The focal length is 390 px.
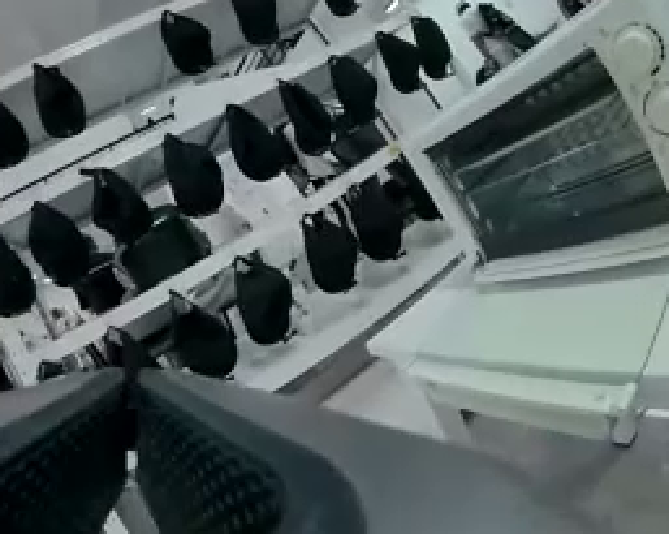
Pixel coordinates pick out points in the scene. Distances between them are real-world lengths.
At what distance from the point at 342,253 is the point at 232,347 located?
40.9 cm

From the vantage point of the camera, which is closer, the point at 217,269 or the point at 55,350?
the point at 55,350

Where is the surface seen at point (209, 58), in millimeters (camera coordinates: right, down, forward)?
(-364, -680, 1140)

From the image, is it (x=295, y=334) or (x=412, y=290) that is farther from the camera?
(x=412, y=290)

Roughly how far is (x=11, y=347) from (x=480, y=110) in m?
1.143

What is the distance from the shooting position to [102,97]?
4.412 feet

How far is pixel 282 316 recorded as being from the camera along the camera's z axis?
3.750 ft

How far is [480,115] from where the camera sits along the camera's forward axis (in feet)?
1.802

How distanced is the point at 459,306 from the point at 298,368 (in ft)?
2.110

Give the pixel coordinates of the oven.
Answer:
(581,149)

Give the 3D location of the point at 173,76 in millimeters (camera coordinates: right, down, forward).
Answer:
(-698, -887, 1597)

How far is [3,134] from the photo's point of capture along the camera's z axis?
2.571ft

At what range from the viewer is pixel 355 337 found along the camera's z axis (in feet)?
4.349

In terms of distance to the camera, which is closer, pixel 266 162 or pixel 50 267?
pixel 50 267

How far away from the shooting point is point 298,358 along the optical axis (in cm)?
124.7

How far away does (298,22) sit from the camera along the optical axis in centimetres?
198.8

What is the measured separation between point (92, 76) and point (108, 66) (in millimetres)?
77

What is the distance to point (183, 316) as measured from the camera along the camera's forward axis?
1.038 metres
